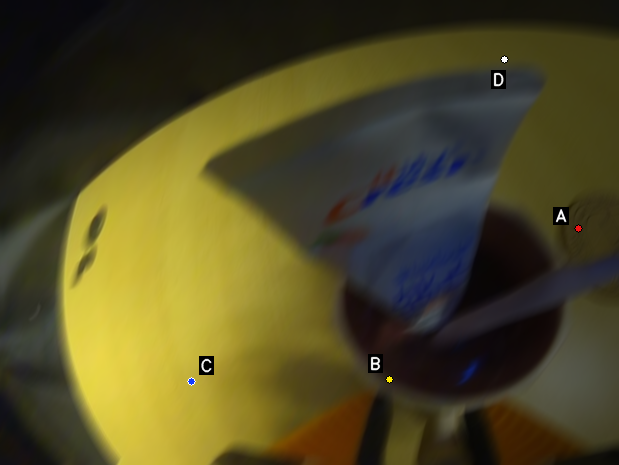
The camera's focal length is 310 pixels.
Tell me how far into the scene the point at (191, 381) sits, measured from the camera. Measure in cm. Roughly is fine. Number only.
22
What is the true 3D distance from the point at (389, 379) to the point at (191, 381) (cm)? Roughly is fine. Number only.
21
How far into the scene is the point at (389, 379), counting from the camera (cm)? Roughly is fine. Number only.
8
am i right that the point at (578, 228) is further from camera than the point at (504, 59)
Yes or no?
No
